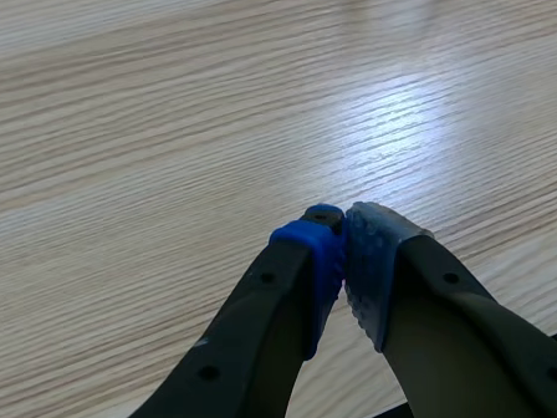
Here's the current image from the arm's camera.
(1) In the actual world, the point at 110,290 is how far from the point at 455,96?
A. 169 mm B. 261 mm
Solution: A
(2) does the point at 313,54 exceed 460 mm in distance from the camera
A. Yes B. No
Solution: B
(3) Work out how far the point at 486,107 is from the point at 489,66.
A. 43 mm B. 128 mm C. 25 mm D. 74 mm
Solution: C
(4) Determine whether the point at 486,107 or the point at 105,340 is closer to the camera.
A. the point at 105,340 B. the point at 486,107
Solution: A
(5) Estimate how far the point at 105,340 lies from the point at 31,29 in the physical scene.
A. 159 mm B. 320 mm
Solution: A
